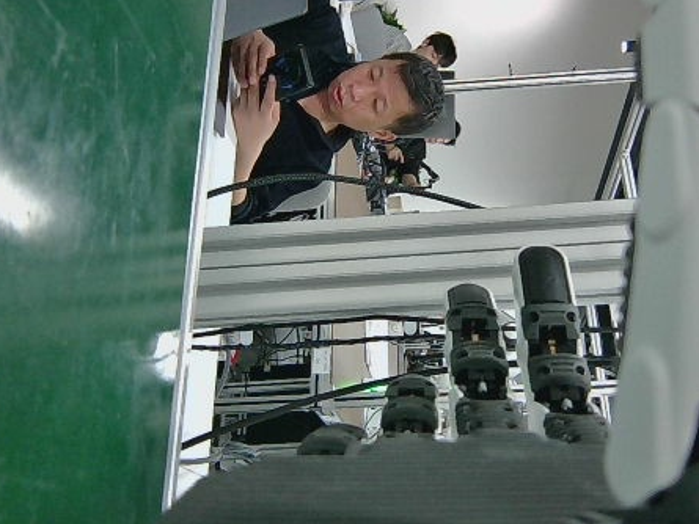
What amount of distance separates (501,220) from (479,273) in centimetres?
3.9

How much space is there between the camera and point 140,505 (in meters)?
0.26

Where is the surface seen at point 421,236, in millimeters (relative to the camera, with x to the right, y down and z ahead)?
(47, -17, 470)

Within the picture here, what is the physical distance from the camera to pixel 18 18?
0.19 meters

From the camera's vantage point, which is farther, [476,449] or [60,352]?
[60,352]

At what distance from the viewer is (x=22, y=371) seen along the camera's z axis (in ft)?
0.61

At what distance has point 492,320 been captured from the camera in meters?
0.23

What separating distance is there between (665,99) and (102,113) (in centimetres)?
20.3

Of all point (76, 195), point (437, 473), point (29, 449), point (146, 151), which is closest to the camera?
point (437, 473)

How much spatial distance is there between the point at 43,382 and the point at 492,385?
125mm

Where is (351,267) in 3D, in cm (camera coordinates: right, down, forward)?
(0.1, 0.3, 46.6)

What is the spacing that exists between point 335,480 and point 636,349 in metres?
0.04

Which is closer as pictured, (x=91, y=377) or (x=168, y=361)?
(x=91, y=377)

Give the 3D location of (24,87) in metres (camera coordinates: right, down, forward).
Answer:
(-0.082, -0.044, 0.190)

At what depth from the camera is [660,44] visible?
7.5 cm

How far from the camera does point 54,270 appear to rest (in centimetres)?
20.4

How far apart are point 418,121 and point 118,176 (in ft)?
4.53

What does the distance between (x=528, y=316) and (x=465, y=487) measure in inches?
5.94

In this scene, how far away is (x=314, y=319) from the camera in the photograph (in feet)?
1.56

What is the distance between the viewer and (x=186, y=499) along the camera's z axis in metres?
0.09

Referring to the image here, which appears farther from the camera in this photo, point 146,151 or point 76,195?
point 146,151

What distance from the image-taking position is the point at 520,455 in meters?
0.09

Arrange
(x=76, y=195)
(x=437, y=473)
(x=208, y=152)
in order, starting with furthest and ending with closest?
1. (x=208, y=152)
2. (x=76, y=195)
3. (x=437, y=473)
